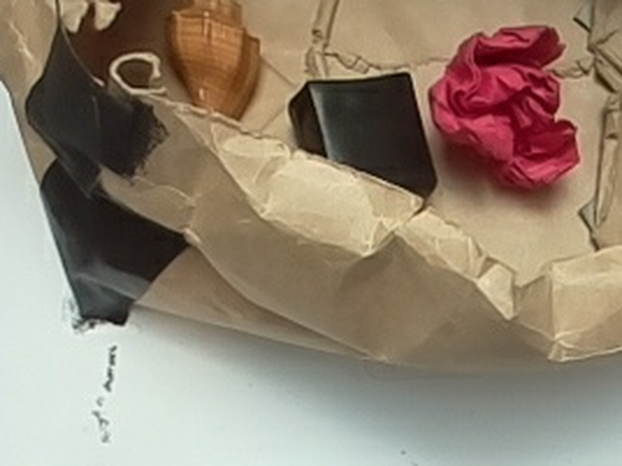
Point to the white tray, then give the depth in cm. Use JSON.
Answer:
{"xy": [425, 448], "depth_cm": 27.3}

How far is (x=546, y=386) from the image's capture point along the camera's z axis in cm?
27.7

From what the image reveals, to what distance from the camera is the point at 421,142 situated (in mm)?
283

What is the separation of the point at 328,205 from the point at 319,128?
0.095 metres

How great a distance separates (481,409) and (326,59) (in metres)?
0.149

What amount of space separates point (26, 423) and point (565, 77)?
24.6cm

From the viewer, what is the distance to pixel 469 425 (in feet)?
0.901

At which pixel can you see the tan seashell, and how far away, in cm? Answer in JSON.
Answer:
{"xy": [210, 47], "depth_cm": 29.5}

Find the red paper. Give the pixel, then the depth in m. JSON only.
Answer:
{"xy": [509, 105], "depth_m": 0.271}

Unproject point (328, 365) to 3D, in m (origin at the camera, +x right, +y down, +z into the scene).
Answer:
(0.006, 0.048, 0.282)

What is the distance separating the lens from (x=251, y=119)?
309mm

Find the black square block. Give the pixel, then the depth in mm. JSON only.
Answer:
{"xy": [367, 119], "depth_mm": 282}

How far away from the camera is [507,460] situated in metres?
0.271

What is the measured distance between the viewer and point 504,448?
0.272 metres

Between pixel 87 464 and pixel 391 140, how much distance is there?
0.535 ft

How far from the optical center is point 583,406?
274 mm

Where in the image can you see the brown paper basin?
(400, 272)

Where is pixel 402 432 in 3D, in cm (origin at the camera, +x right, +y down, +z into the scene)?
(3.4, 7.2, 27.5)

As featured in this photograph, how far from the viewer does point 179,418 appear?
280 millimetres
